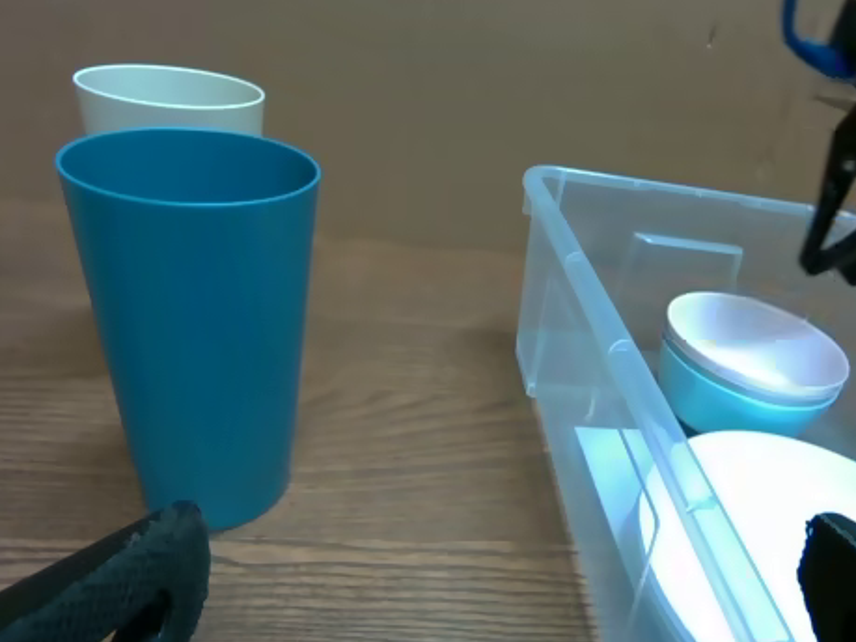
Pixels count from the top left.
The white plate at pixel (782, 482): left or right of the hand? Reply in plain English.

Relative to the gripper, the white plate at pixel (782, 482) is on the right.

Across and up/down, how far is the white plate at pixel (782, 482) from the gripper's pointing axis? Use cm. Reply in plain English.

The in-plane displacement from the gripper axis to the white plate at pixel (782, 482) amounts to 15.5cm right and 16.3cm down.

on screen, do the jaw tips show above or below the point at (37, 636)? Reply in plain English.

The jaw tips appear above the point at (37, 636) in the image.

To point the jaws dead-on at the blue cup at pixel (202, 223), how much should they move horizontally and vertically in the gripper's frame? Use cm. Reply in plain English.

The horizontal and vertical correction to target the blue cup at pixel (202, 223) is 10.1cm left and 1.3cm up.

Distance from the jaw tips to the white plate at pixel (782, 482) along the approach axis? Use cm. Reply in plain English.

Counting only the direction the gripper points, the white plate at pixel (782, 482) is ahead of the jaw tips by 19.8cm.

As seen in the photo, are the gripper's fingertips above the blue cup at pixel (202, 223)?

No.

